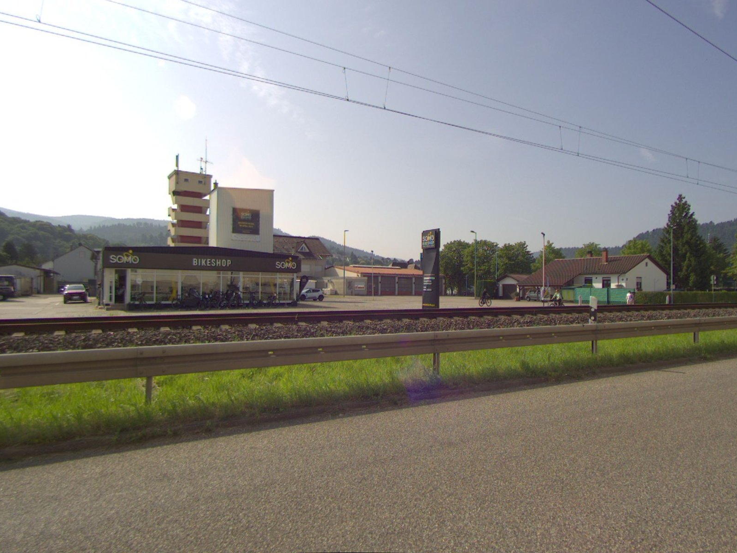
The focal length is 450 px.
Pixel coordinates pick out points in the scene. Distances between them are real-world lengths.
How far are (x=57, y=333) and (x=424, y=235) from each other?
2822 cm

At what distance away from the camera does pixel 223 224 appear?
59751mm

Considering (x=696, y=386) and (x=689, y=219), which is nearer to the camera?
(x=696, y=386)

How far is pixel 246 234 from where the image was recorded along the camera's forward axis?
2417 inches

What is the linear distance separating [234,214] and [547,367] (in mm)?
57977

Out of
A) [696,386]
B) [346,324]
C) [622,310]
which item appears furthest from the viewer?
[622,310]

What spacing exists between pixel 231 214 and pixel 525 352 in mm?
56870

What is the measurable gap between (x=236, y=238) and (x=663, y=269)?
2191 inches

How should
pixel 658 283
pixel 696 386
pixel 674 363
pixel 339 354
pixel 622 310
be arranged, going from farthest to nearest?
pixel 658 283 → pixel 622 310 → pixel 674 363 → pixel 696 386 → pixel 339 354

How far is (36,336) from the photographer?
7.73 meters

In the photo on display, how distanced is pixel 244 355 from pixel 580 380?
5098mm

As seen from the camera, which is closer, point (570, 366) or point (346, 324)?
point (570, 366)

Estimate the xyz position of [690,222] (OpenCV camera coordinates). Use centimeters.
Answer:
(4245, -680, 6149)

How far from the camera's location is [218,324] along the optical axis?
32.3 feet

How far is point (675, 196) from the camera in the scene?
62.5m

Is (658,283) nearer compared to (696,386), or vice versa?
(696,386)

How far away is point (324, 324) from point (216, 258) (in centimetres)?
2546

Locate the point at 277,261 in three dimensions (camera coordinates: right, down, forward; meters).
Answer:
(-7.41, -1.15, 36.33)

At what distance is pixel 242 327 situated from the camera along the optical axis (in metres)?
9.65

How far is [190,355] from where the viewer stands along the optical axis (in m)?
4.99

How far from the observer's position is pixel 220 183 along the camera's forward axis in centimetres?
5953

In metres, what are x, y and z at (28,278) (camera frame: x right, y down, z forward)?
(-47.40, 0.18, 61.51)

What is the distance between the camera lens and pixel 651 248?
6471 cm
